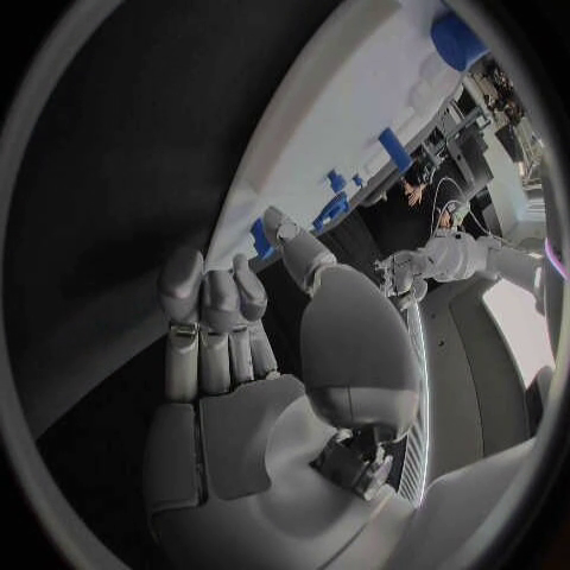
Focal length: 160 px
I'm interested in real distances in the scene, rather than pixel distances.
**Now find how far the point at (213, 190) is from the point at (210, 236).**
~4.7 centimetres

